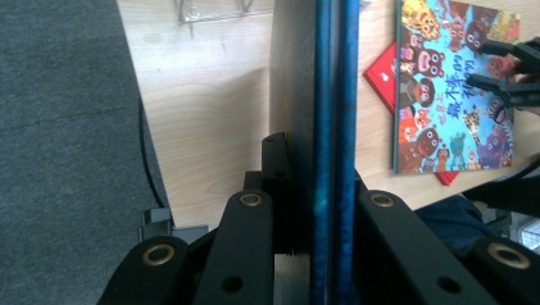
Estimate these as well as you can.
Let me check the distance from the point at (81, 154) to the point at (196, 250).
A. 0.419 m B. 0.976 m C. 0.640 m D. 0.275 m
B

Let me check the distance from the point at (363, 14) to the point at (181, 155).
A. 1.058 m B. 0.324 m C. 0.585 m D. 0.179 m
B

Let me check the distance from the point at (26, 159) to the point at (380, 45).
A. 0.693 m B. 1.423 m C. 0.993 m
C

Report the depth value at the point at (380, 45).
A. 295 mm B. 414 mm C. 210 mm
B

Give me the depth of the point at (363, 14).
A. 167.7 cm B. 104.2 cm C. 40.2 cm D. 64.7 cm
C

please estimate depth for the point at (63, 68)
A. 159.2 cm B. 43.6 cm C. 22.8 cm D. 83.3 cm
D

